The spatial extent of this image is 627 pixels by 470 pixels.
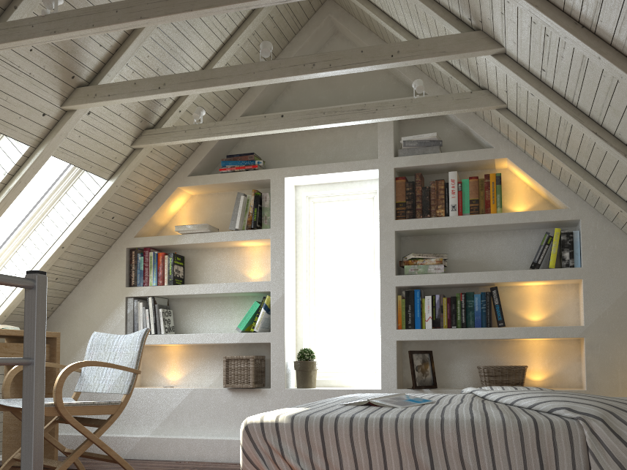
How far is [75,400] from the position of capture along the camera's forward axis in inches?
130

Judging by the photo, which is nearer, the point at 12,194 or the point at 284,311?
the point at 12,194

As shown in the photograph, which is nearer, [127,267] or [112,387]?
[112,387]

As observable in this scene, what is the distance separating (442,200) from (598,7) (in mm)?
1972

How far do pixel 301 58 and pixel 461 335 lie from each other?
1.74 metres

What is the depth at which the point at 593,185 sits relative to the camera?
3100 millimetres

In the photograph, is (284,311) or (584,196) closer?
(584,196)

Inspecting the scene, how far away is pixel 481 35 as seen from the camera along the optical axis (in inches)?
107

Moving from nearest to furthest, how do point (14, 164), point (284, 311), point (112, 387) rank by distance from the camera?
point (112, 387) < point (14, 164) < point (284, 311)

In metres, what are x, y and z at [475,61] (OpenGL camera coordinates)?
(0.76, 0.80, -3.10)

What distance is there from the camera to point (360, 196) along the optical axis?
426cm

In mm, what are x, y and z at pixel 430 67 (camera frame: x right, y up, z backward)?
(664, 938, -3772)

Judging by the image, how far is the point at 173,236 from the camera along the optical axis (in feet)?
14.1

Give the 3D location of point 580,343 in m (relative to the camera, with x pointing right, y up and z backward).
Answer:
(1.53, -0.62, -3.60)

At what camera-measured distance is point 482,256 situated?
387 cm

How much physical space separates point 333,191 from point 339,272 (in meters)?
0.53

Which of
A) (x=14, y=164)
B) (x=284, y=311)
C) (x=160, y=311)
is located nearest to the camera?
(x=14, y=164)

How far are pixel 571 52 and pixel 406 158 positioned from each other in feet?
5.53

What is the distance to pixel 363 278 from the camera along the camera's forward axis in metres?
4.23

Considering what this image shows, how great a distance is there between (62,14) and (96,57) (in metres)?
0.66

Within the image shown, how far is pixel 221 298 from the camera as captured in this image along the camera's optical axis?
4.33 m

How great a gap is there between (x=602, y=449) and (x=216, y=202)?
329 cm

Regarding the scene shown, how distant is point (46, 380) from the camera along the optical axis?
12.6 feet
